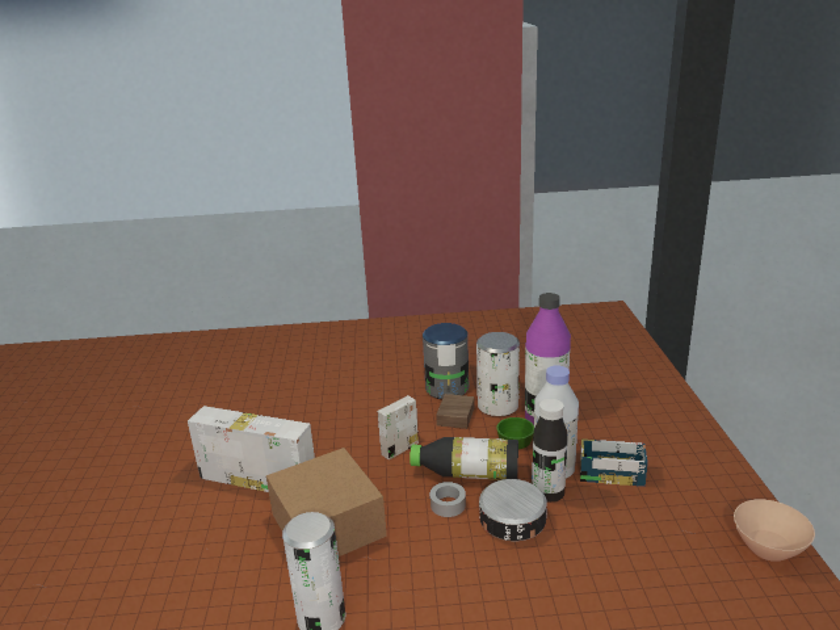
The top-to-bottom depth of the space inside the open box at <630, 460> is 3.7 cm.
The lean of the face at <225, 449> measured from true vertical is 0°.
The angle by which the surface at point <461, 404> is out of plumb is 90°.
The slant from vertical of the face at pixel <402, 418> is 0°.
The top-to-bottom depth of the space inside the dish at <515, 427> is 2.0 cm.
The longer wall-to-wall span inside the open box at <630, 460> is 8.0 cm.
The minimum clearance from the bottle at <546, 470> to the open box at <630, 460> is 2.8 cm.
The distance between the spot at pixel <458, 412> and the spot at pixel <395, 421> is 12.5 cm.
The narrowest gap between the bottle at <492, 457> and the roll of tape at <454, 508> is 1.7 cm.
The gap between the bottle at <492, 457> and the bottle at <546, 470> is 2.0 cm.
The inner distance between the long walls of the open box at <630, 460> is 3.7 cm.
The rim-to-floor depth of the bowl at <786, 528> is 3.2 cm.
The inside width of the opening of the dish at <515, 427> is 5.1 cm.
